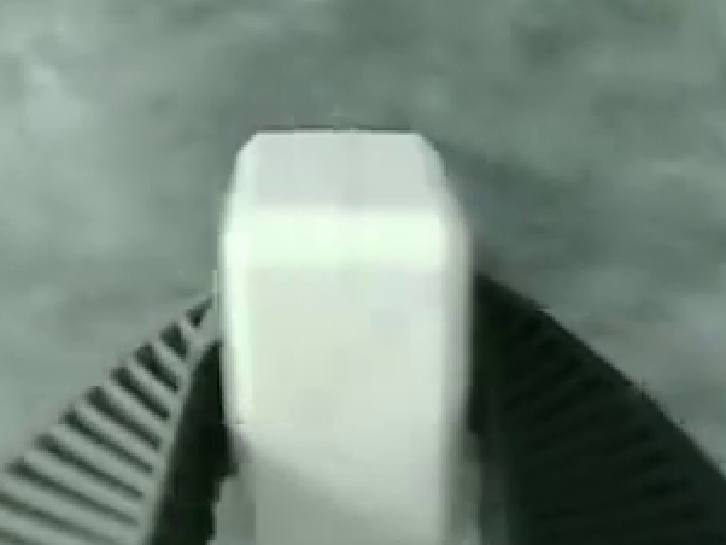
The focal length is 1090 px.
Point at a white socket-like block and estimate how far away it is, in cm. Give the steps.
Position in the image: (341, 283)
Endpoints: (227, 409), (464, 409)
Apparent size = 464 - 227 = 237 px
Actual size ~ 2.3 cm
Depth = focal length * actual size / apparent size = 1090 * 2.3 / 237 = 10.6 cm
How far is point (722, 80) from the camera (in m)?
0.133
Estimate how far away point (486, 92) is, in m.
0.130
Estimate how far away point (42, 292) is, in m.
0.130
